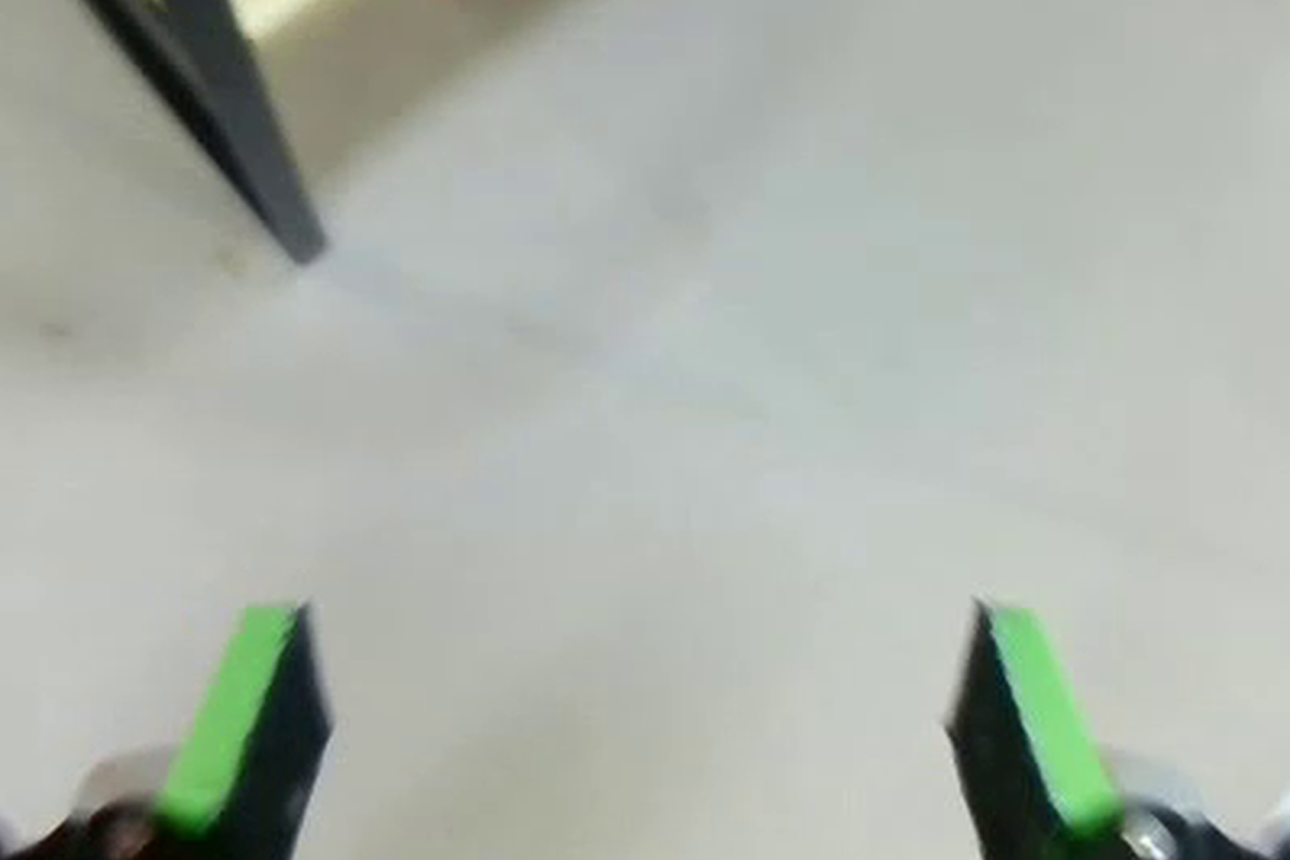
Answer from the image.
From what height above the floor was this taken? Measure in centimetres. It's 35.6 cm up.
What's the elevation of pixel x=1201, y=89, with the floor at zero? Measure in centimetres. Its height is 0.0 cm.
